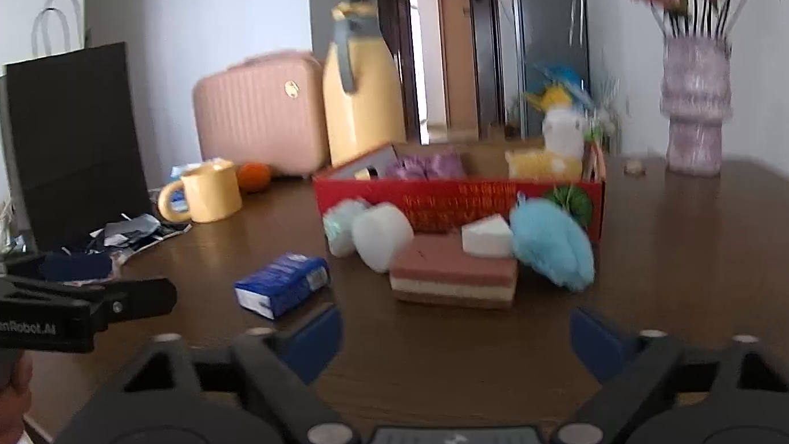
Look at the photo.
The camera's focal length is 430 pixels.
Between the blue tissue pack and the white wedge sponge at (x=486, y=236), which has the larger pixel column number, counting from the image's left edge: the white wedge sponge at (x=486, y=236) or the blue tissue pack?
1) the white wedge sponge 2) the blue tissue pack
1
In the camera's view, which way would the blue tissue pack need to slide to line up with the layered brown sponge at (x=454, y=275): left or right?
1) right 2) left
1
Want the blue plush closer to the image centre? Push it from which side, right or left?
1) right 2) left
1
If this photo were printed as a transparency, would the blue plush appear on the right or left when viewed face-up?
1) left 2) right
2
